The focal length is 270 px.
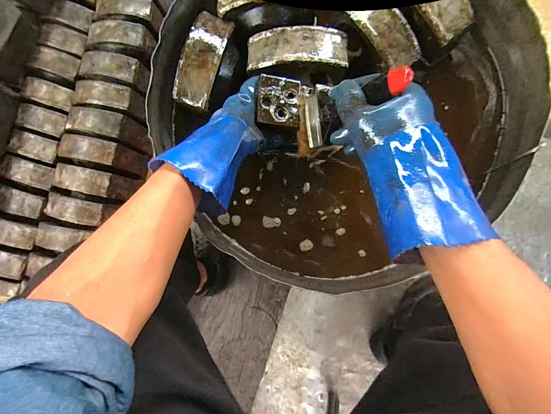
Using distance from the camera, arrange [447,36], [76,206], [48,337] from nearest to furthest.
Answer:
[48,337] < [447,36] < [76,206]

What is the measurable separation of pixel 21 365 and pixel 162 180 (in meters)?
0.190

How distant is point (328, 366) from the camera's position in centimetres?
75.1

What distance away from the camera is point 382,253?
1.494 ft

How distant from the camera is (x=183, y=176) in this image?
0.305 meters

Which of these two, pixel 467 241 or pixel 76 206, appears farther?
pixel 76 206

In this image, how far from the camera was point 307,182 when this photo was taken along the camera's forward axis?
47.5 cm

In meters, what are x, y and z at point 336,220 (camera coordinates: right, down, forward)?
(0.105, 0.023, 0.469)

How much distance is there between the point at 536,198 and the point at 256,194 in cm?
77.2

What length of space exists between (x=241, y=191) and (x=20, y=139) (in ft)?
2.277

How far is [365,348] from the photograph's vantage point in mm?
741

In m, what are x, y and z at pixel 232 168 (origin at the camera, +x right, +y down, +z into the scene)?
(-0.055, -0.050, 0.348)

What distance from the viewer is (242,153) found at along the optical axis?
0.367 metres

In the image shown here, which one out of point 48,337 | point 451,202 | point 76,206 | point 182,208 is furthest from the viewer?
point 76,206

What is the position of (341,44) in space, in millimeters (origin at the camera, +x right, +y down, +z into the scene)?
(102, -253, 424)

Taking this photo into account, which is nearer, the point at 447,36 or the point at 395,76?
the point at 395,76

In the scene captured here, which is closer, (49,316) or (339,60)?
(49,316)

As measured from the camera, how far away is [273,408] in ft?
2.494

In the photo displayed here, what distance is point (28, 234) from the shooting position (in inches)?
28.19

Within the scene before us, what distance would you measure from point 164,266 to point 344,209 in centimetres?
30.3

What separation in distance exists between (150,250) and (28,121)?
29.74 inches

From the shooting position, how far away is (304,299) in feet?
2.476

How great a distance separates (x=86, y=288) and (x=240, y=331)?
63.2cm
